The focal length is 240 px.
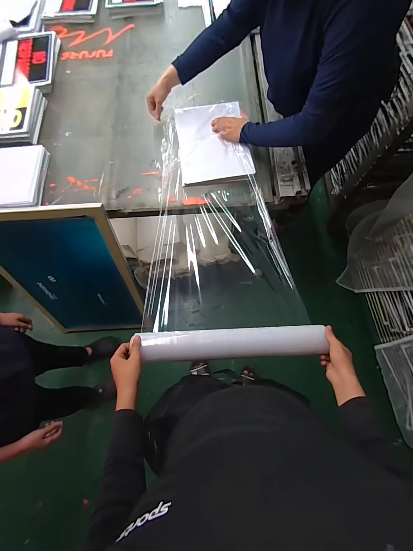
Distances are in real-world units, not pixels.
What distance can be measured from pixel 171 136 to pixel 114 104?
1.122ft

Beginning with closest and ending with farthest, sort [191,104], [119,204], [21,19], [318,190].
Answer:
[119,204]
[191,104]
[21,19]
[318,190]

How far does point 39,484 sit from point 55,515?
18.1 centimetres

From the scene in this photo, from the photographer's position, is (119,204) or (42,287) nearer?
(119,204)

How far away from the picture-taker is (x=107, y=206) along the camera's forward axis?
2.919ft

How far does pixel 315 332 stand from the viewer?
63.2 cm

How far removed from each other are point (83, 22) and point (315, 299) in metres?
2.048

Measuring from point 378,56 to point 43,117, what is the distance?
119.3 cm

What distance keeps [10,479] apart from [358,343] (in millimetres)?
2008

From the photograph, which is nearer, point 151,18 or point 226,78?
point 226,78

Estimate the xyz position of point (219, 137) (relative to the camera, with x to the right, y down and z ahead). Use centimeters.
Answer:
(4.9, -51.0, 90.3)

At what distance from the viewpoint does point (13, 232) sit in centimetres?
107.1

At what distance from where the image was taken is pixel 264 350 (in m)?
0.615

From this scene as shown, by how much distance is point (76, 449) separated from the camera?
131.9 centimetres

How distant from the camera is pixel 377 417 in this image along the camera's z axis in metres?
1.411

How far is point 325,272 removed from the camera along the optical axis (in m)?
1.635

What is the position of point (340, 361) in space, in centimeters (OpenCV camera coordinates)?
(30.4, 19.6, 55.3)

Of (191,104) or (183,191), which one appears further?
(191,104)

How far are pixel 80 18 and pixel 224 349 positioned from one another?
1.763 metres

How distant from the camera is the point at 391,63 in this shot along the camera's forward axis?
0.725 meters

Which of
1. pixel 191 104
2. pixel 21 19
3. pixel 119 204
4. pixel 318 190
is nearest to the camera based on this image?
pixel 119 204

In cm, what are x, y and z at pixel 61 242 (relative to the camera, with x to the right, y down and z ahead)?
(-76.2, -17.2, 128.5)

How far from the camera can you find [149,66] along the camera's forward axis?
1172 millimetres
